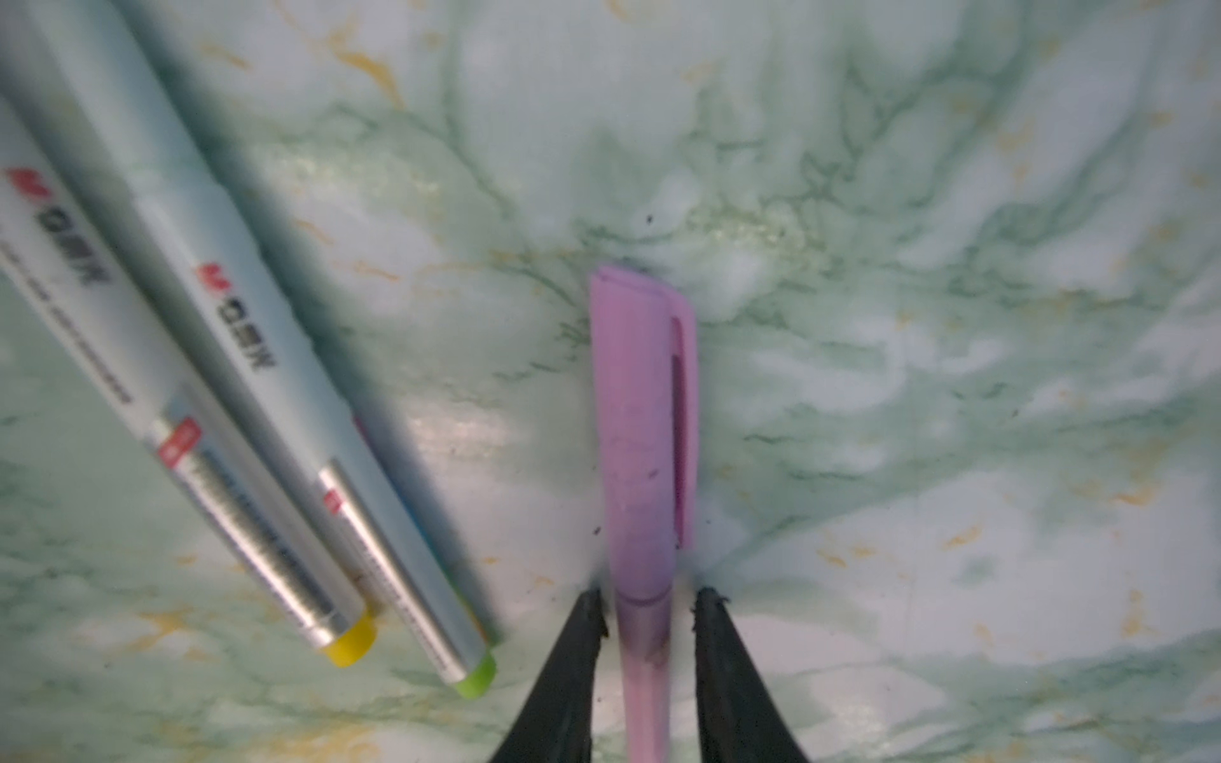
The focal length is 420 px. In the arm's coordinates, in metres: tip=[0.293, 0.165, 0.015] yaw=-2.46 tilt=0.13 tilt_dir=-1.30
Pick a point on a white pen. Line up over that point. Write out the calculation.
White pen: pixel (188, 213)
Going straight down, the gripper lands at: (640, 613)
Offset right in the image ≈ -0.061 m
Offset up in the image ≈ 0.078 m
Image right, in the arm's axes = (cos(yaw), sin(yaw)) = (cos(-2.46), sin(-2.46)) = (-0.777, -0.630)
Image up, in the arm's axes = (-sin(yaw), cos(yaw)) = (0.630, -0.777)
Move = offset right × image right + offset up × image up = -0.061 × (-0.777, -0.630) + 0.078 × (0.630, -0.777) = (0.097, -0.022) m
New position = tip + move = (0.293, 0.165) + (0.097, -0.022) = (0.390, 0.143) m
Distance to move = √(0.097² + (-0.022)²) = 0.099 m
Lined up already (within 0.02 m)? 0.099 ≥ 0.02, so no
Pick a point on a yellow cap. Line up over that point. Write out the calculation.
Yellow cap: pixel (345, 650)
Going straight down, the gripper lands at: (640, 613)
Offset right in the image ≈ -0.060 m
Offset up in the image ≈ 0.000 m
Image right, in the arm's axes = (cos(yaw), sin(yaw)) = (cos(-2.46), sin(-2.46)) = (-0.777, -0.630)
Image up, in the arm's axes = (-sin(yaw), cos(yaw)) = (0.630, -0.777)
Move = offset right × image right + offset up × image up = -0.060 × (-0.777, -0.630) + 0.000 × (0.630, -0.777) = (0.047, 0.038) m
New position = tip + move = (0.293, 0.165) + (0.047, 0.038) = (0.340, 0.203) m
Distance to move = √(0.047² + 0.038²) = 0.060 m
Lined up already (within 0.02 m)? 0.060 ≥ 0.02, so no
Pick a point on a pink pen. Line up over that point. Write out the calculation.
Pink pen: pixel (629, 443)
Going straight down, the gripper lands at: (640, 613)
Offset right in the image ≈ -0.002 m
Offset up in the image ≈ 0.045 m
Image right, in the arm's axes = (cos(yaw), sin(yaw)) = (cos(-2.46), sin(-2.46)) = (-0.777, -0.630)
Image up, in the arm's axes = (-sin(yaw), cos(yaw)) = (0.630, -0.777)
Move = offset right × image right + offset up × image up = -0.002 × (-0.777, -0.630) + 0.045 × (0.630, -0.777) = (0.030, -0.034) m
New position = tip + move = (0.293, 0.165) + (0.030, -0.034) = (0.323, 0.131) m
Distance to move = √(0.030² + (-0.034)²) = 0.045 m
Lined up already (within 0.02 m)? 0.045 ≥ 0.02, so no
